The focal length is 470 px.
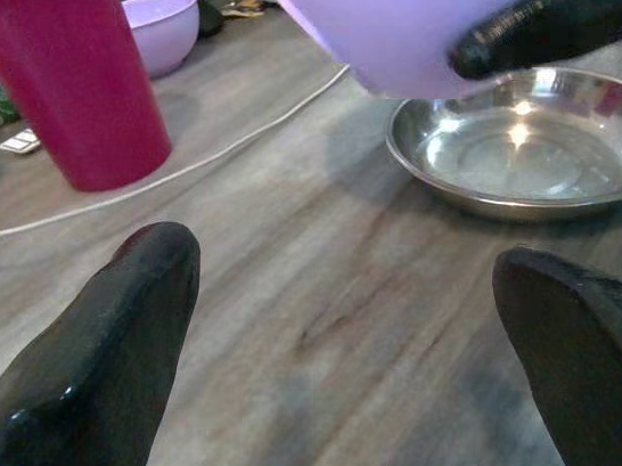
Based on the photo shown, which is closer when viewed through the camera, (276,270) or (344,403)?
(344,403)

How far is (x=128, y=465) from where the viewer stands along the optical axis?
0.069 metres

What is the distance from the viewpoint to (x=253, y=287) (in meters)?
0.240

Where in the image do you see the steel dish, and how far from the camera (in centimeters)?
(535, 141), 28.6 centimeters

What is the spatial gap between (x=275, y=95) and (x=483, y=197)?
9.82 inches

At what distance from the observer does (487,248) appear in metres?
0.232

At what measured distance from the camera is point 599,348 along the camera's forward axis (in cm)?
6.7

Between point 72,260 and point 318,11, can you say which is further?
point 72,260

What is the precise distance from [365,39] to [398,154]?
10.2cm

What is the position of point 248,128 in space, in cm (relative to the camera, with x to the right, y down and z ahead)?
(-5.0, -8.5, 37.7)

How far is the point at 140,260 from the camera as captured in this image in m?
0.079

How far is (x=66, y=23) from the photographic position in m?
0.273

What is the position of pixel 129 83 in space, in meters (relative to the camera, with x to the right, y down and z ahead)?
(-0.124, -0.102, 0.316)

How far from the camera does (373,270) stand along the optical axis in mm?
235

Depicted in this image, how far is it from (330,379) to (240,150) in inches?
8.18

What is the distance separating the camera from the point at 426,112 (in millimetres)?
297

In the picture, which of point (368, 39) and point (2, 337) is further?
point (2, 337)

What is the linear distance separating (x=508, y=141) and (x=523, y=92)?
0.041 meters
